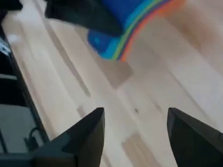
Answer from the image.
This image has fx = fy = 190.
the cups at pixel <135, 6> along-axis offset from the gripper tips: 10.0 centimeters
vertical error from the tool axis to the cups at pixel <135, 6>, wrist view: up by 6.2 centimeters
